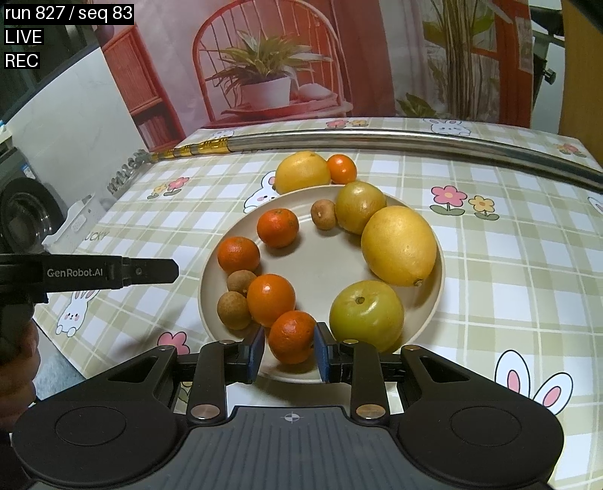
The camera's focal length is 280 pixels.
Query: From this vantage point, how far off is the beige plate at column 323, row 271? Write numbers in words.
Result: Twenty-five centimetres.
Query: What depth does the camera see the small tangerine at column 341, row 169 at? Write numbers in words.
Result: Thirty-two centimetres.
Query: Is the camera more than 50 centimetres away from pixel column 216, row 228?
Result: No.
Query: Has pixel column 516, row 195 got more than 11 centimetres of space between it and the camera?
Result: Yes.
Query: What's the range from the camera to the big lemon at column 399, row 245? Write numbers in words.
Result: Nineteen centimetres.
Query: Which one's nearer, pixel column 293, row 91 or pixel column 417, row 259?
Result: Pixel column 417, row 259.
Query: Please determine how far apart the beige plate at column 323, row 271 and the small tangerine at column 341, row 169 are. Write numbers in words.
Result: Fourteen centimetres.
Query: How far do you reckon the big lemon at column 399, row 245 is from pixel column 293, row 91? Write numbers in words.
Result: Sixty-eight centimetres.
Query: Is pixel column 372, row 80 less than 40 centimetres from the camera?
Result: No.
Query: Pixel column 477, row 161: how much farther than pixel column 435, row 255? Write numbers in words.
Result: Twelve centimetres.
